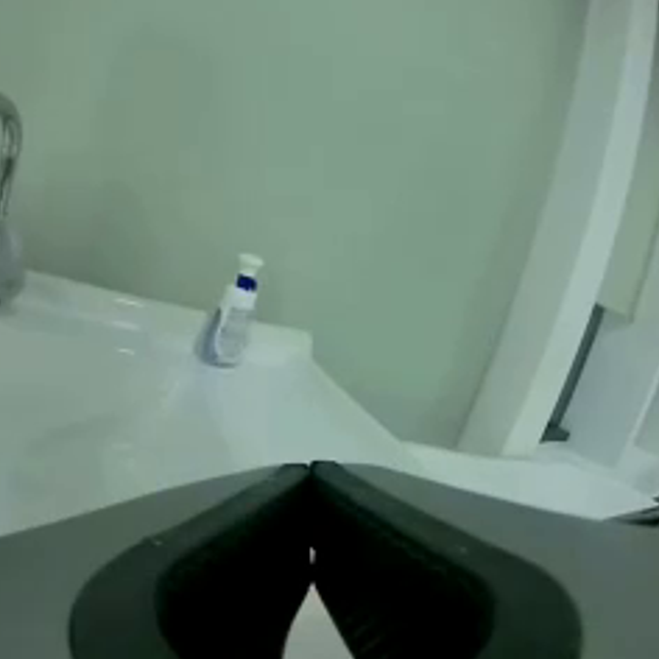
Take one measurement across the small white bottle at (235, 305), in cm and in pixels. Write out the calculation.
Physical span ~ 16.3 cm
Endpoints: (216, 363), (252, 254)
Span in the image = sqrt((252 - 216)**2 + (363 - 254)**2) = 115 px
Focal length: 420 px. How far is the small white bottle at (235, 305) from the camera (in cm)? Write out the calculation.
Distance from the camera = focal length * physical span / span in the image = 420 * 16.3 / 115 = 59.5 cm
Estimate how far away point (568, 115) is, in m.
1.19
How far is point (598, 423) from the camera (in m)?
1.75
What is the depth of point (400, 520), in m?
0.07
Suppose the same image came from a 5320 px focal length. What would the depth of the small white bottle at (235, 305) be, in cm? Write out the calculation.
Distance from the camera = focal length * physical span / span in the image = 5320 * 16.3 / 115 = 754.1 cm
